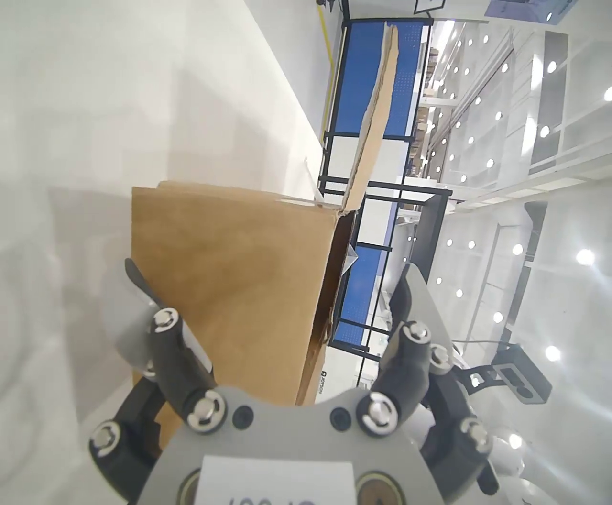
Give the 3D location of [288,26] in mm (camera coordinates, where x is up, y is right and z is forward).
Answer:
(1728, -32, 1614)

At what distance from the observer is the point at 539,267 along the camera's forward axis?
411.0 centimetres

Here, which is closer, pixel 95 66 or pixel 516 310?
pixel 95 66

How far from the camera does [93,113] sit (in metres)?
0.13

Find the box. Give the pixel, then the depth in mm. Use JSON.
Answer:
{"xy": [229, 267], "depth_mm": 145}

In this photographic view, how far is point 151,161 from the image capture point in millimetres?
181

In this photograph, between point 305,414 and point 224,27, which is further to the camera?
point 224,27

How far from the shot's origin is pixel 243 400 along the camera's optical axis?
6.2 centimetres

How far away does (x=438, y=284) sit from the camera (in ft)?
21.62

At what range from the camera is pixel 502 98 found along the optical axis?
4884 millimetres

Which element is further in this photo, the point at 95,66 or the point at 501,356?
the point at 501,356

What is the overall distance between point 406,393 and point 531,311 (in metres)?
6.13

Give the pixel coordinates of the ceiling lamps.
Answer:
(586, 257)

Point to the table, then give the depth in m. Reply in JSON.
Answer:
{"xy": [71, 119], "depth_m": 0.122}

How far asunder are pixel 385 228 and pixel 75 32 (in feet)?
9.99

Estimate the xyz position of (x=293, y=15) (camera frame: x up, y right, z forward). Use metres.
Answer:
(1.858, 0.011, 1.646)

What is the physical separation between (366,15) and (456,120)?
18.333 feet

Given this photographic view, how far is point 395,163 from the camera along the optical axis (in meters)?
2.78

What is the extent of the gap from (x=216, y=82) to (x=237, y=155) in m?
0.08

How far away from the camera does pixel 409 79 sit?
101.84 inches
